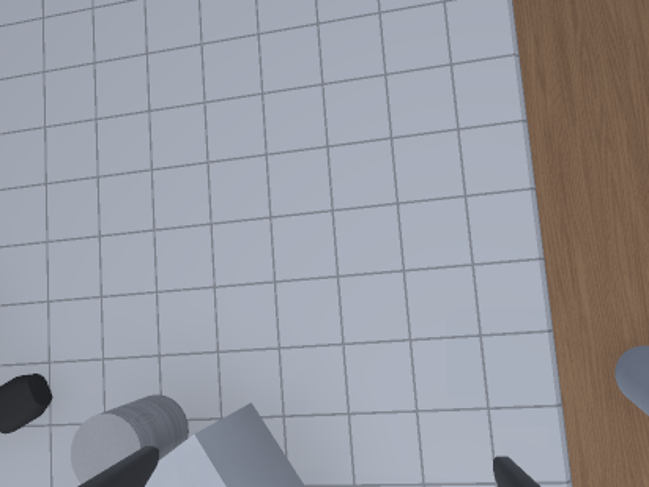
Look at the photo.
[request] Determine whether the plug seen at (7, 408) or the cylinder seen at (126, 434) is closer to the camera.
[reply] the cylinder
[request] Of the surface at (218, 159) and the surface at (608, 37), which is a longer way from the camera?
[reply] the surface at (608, 37)
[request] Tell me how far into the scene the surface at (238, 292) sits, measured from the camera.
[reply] 22.9cm
